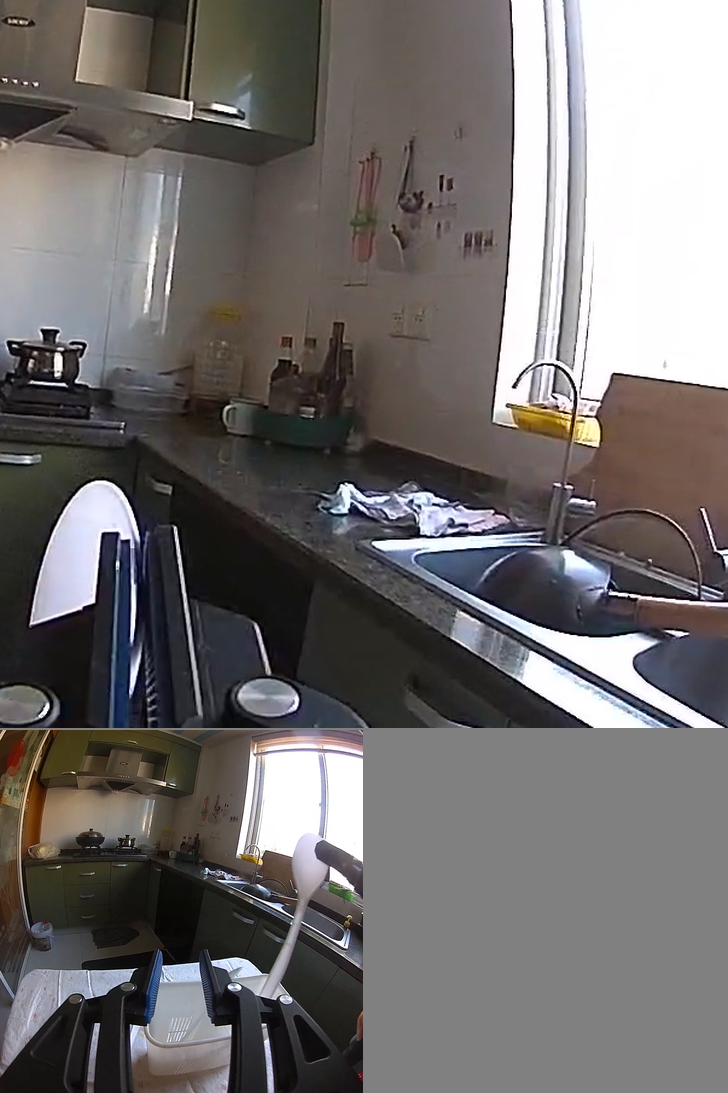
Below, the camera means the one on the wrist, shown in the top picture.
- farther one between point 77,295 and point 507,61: Point 77,295
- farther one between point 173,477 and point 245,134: Point 245,134
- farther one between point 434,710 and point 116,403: Point 116,403
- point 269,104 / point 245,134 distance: 0.4 feet
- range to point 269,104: 6.7 feet
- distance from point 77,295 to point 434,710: 6.0 feet
